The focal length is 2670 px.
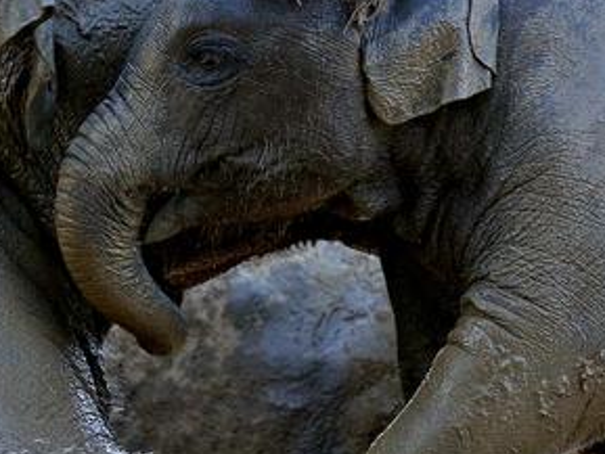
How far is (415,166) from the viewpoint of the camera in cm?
437

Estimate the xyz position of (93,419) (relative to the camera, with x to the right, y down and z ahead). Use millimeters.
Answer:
(-338, 311, 4315)

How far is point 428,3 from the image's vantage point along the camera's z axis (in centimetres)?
424

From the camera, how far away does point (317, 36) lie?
4252mm

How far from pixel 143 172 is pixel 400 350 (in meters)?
0.79

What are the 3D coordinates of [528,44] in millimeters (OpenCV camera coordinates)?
(359, -289, 4244)

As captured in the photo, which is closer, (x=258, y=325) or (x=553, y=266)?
(x=553, y=266)

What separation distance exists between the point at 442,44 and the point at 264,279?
200 centimetres

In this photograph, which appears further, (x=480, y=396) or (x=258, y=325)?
(x=258, y=325)

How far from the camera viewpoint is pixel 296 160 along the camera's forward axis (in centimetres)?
431

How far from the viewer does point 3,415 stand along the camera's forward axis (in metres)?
4.15

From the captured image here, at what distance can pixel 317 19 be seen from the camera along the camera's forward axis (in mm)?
4256

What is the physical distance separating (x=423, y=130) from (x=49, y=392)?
2.42ft

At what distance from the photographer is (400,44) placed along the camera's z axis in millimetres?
4240

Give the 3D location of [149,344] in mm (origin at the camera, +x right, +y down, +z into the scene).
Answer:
(-254, 195, 4446)

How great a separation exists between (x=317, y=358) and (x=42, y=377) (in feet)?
6.02

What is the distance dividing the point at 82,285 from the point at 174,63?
393 millimetres

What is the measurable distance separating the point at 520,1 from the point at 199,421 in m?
2.05

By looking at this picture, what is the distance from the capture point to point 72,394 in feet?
14.1

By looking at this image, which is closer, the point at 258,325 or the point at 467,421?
the point at 467,421

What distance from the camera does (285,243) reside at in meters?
4.56
